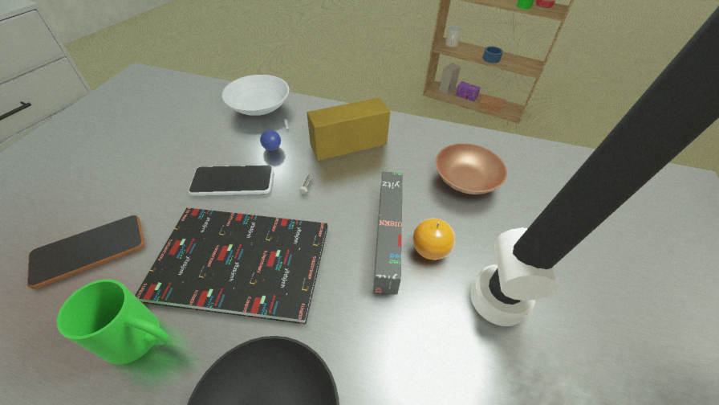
what is distance between pixel (562,263) and pixel (233,59)
(1) 117.2cm (2) 251.2cm
Answer: 2
How far off is the mug @ (119,333) from the bowl @ (256,94)?
(1) 82.6cm (2) 57.9cm
Answer: 2
Give the depth of the mug @ (119,333) relative to the camera.
(1) 38.1cm (2) 59.9cm (3) 94.1cm
Answer: 1
Compute the depth of the ball @ (270,140) in camera coordinates.
(1) 214.8cm (2) 65.5cm (3) 36.2cm (4) 118.6cm
Answer: 2
